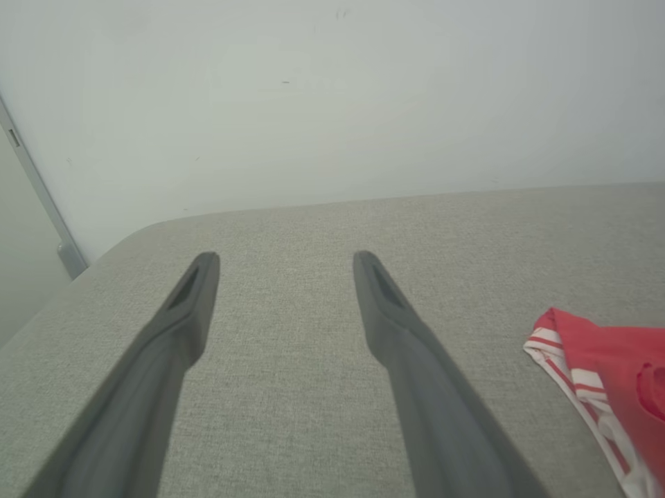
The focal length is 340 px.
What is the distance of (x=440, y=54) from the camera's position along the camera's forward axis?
0.561 meters

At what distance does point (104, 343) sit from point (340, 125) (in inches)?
20.33

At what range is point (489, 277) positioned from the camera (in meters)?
0.311

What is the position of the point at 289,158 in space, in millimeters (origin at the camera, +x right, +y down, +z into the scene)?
(-86, -182, 666)

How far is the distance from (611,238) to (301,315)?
30.5cm

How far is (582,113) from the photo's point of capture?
599mm

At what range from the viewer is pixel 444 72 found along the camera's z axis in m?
0.574

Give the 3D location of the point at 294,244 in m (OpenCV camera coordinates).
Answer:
(-0.045, -0.006, 0.401)

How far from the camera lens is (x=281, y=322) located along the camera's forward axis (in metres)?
0.287

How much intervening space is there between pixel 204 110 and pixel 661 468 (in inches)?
28.13

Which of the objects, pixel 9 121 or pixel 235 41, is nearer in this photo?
pixel 235 41

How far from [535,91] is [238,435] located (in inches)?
26.35

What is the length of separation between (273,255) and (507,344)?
0.784ft

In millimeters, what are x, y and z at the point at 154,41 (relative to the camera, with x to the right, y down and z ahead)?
(-319, -375, 559)

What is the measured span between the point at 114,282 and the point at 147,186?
0.416 metres

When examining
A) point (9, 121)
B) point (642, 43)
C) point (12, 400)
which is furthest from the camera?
point (9, 121)

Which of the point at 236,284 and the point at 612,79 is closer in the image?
the point at 236,284

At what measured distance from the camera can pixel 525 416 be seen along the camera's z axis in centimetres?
21.0

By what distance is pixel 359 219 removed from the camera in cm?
44.1

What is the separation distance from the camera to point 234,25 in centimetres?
54.6

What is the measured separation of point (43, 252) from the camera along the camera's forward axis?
0.737m

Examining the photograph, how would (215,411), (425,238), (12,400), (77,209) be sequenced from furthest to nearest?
(77,209) > (425,238) > (12,400) > (215,411)
